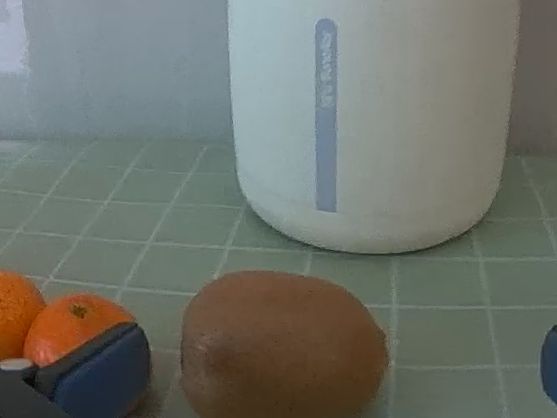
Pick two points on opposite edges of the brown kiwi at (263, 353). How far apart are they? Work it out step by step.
Real span ≈ 6.1 cm
Edge pixels: (180, 353), (388, 353)
Apparent span = 388 − 180 = 208 px
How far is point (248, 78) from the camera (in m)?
0.255
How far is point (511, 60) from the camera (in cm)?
26.1
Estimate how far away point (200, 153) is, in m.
0.359
